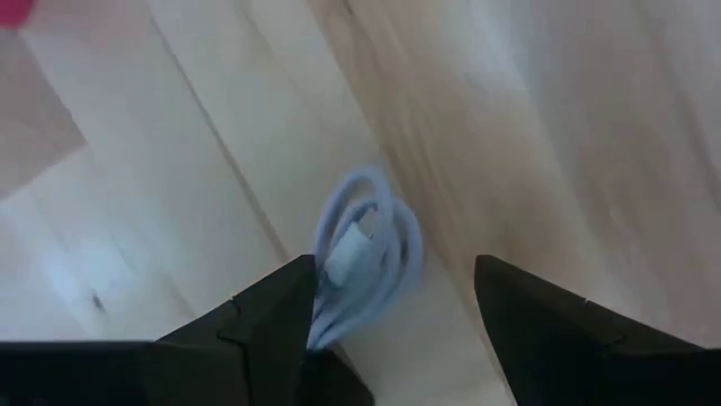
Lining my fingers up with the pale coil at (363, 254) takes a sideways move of 1.0 centimeters left.
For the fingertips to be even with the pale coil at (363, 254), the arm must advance 0.6 centimeters.
